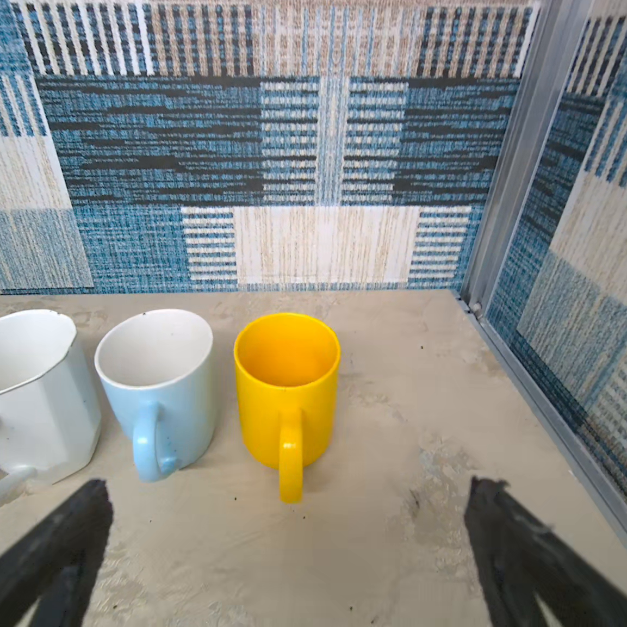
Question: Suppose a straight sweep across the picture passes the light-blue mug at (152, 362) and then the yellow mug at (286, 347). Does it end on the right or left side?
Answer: right

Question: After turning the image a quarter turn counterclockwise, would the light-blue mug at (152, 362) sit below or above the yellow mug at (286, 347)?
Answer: below

